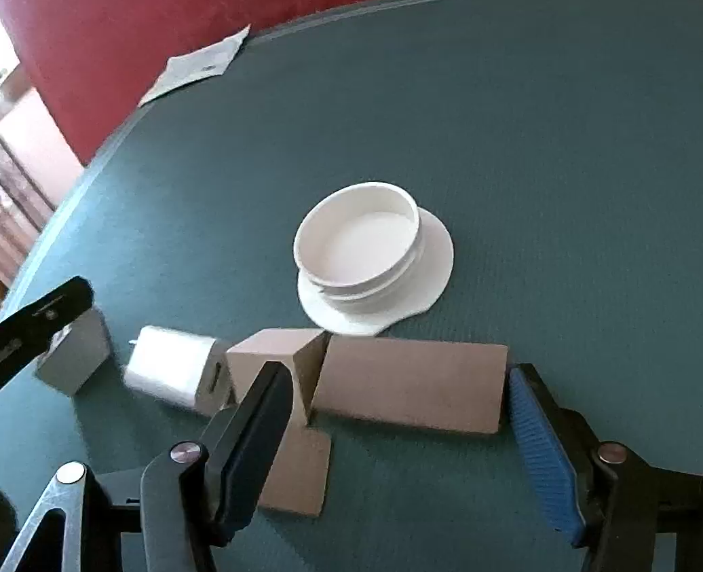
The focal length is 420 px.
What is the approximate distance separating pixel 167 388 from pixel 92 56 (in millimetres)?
682

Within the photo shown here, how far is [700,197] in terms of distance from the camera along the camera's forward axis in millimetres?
131

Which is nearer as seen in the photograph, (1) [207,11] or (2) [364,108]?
(2) [364,108]

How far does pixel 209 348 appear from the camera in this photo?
15.2 centimetres

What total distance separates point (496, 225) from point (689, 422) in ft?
0.35

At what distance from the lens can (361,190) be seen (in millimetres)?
165

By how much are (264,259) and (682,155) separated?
0.692ft

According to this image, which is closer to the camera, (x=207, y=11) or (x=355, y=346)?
(x=355, y=346)

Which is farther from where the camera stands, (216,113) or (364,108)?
(216,113)

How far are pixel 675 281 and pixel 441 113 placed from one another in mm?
156

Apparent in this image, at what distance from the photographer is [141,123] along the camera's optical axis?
0.40 m

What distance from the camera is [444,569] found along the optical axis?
0.10 metres

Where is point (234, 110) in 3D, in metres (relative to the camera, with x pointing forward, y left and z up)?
(0.320, 0.101, 0.144)

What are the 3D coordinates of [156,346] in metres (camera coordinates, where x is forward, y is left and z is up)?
(0.159, 0.081, -0.026)

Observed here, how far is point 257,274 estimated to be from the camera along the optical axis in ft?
0.65

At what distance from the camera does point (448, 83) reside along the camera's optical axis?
23.4 centimetres

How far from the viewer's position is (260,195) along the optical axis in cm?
23.3

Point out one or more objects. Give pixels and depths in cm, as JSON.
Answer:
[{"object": "long tan wooden block", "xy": [408, 394], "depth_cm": 12.3}]
